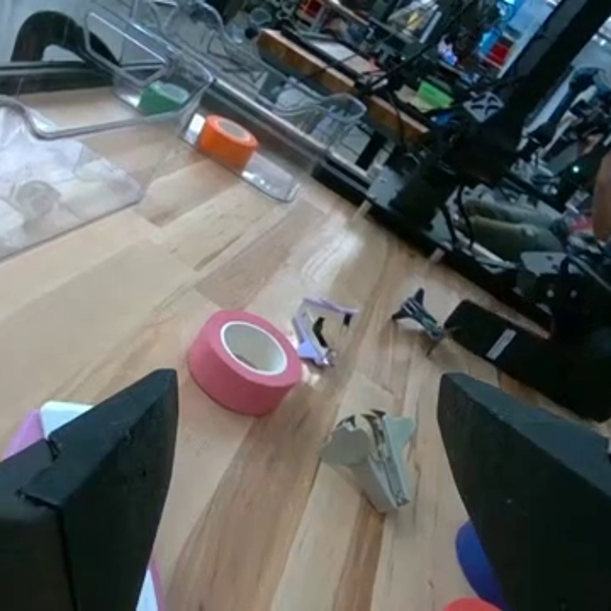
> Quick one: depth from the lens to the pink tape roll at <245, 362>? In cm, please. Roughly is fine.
32 cm.
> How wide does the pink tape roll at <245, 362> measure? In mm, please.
The pink tape roll at <245, 362>: about 61 mm.
